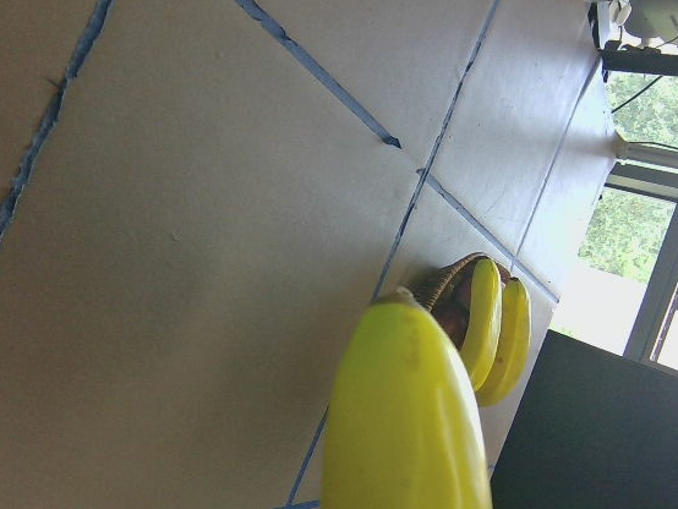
Estimate the camera's range to point (455, 56). Answer in millimetres. A rough figure will do.

612 millimeters

What is the distance between the camera and point (102, 469) in millimetres? A rough figure will do.

404 millimeters

If I drew a straight line from point (383, 71) to point (165, 76), how long would it be in millimetres? A rough figure will do.

233 millimeters

Could you check if point (204, 240) is closer to the camera than 200 millimeters? Reply YES or NO.

NO

What is the distance between the camera and point (132, 113) in millimetres? A rough figure will do.

341 millimeters

Compare the depth of point (591, 176) and point (165, 76); which is closer to the camera?

point (165, 76)

For this image, determine the depth of point (383, 71). Answer in millimetres. A rough figure will do.

521 millimeters

Please estimate how far point (132, 113) lies from point (591, 176). Answer in millimetres. A rough figure will do.

1093 millimeters

